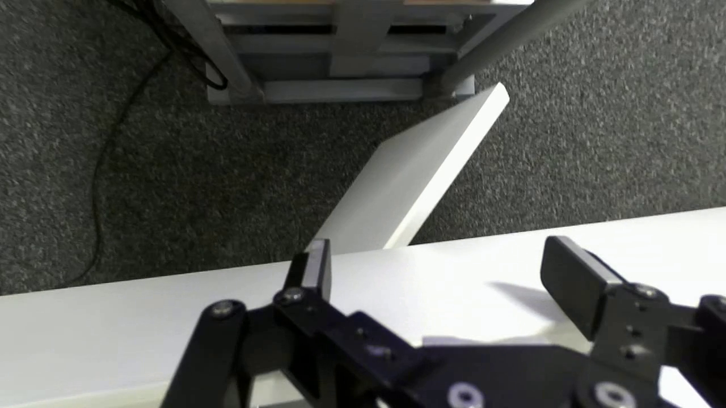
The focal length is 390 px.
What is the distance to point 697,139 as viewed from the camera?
42.76 inches

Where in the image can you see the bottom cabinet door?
[405, 175]

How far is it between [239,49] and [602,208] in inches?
39.75

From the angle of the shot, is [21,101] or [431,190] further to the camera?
[21,101]

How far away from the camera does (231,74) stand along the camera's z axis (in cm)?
65.1

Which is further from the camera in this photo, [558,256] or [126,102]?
[126,102]

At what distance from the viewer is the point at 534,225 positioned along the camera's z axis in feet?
3.400

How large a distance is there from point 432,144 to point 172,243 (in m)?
0.741

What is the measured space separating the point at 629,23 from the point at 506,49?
2.363ft

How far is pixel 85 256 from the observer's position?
2.937ft

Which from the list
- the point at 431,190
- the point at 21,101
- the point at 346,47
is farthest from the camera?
the point at 21,101

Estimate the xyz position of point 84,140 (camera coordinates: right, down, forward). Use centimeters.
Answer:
(-62.0, -14.3, 88.3)

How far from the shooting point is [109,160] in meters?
0.891

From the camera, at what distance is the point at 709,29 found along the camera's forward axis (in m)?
1.074

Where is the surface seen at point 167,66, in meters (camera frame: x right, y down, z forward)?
(-0.438, -0.318, 0.897)

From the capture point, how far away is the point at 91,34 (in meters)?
0.873

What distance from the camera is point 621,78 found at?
1048 mm

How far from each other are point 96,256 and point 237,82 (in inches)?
21.77
